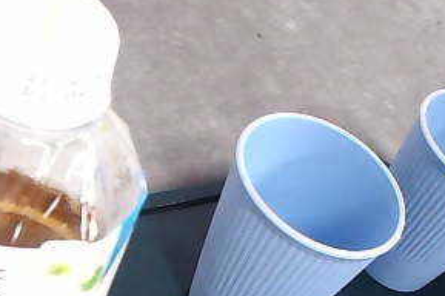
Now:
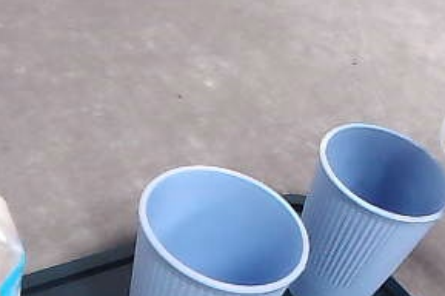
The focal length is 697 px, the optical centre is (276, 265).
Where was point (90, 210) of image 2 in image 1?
[162, 144]
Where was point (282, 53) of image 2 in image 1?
[366, 2]
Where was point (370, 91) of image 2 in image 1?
out of view
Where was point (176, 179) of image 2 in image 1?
[276, 125]
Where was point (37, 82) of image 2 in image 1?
[117, 1]
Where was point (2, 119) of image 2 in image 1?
hidden
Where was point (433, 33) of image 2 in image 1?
out of view
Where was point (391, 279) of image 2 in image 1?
out of view
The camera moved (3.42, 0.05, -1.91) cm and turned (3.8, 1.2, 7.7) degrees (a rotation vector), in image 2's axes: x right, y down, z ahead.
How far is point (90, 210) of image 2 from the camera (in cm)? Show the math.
Same point in image 1: (162, 144)
Lens distortion: small
Without the rotation = (162, 144) rotated by (-3.8, -1.2, -7.7) degrees = (136, 208)
Shift in x = 136 - 90 = 46 px
Pixels from centre = 136 - 276 = -140 px
Depth = (focal length * move right - pixels from centre * move ahead) / shift = (697 * 3.42 - (-140) * (-1.91)) / 46 = (2383.74 - 267.4) / 46 = 2116.34 / 46 = 46.0 cm
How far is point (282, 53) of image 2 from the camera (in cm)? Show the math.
Same point in image 1: (366, 2)
Lens distortion: small
Without the rotation = (366, 2) rotated by (-3.8, -1.2, -7.7) degrees = (317, 46)
Shift in x = 317 - 282 = 35 px
Pixels from centre = 317 - 276 = 41 px
Depth = (focal length * move right - pixels from centre * move ahead) / shift = (697 * 3.42 - 41 * (-1.91)) / 35 = (2383.74 - (-78.31)) / 35 = 2462.05 / 35 = 70.3 cm
